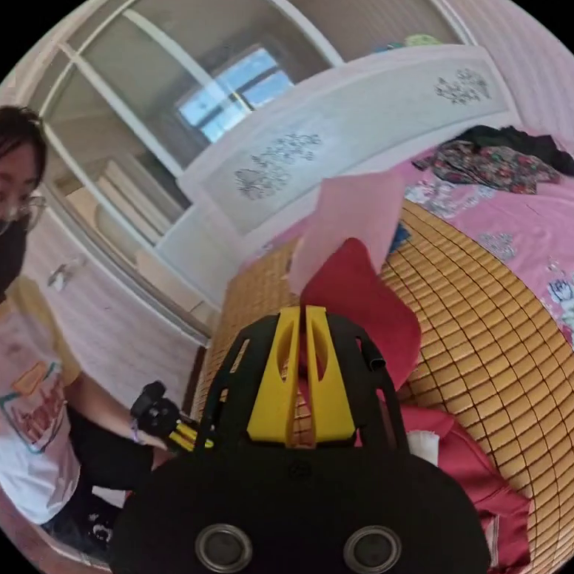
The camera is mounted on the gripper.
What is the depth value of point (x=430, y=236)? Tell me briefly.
About 15.8 inches from the camera.
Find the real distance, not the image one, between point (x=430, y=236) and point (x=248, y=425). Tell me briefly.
Approximately 20.2 inches.
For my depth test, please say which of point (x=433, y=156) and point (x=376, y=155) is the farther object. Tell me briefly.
Point (x=376, y=155) is further away.
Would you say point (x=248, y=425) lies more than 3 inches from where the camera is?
no
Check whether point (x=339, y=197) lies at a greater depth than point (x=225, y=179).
no
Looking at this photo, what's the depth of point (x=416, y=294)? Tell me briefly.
13.1 inches from the camera.
